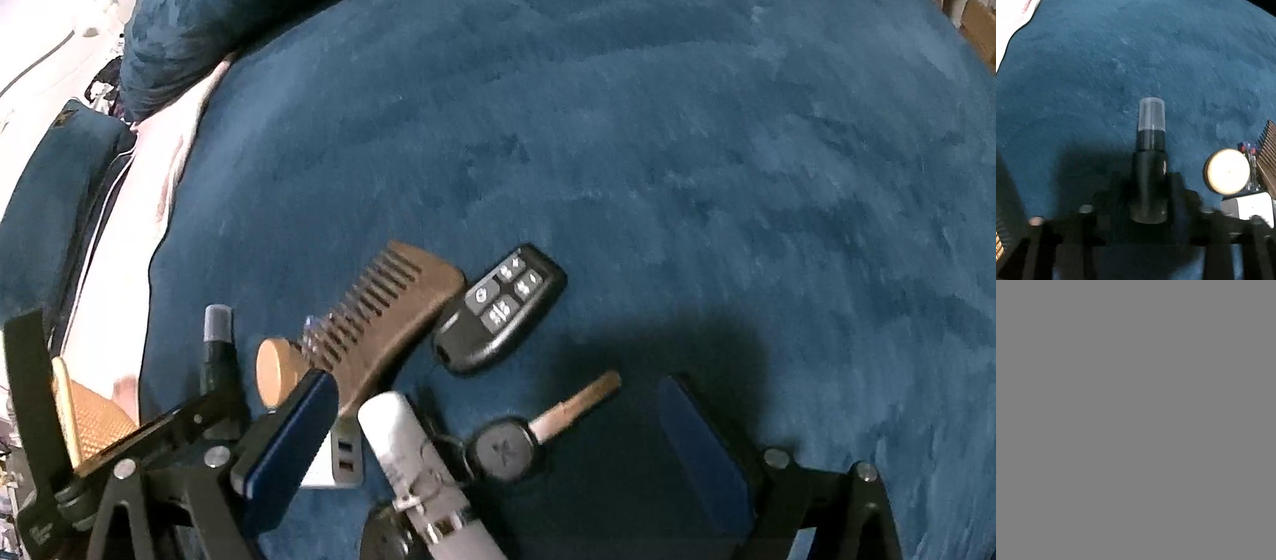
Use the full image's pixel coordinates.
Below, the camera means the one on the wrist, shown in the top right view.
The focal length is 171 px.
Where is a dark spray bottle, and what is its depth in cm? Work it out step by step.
Pixel: (1149, 170)
Edges: (1132, 160), (1167, 161)
Size in pixels = sqrt((1167 - 1132)^2 + (161 - 160)^2) = 35 px
Physical size: about 2.4 cm
Distance = focal length * physical size / size in pixels = 171 * 2.4 / 35 = 11.7 cm
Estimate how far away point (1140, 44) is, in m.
0.172
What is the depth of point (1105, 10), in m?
0.189
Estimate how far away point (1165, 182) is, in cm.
10.9
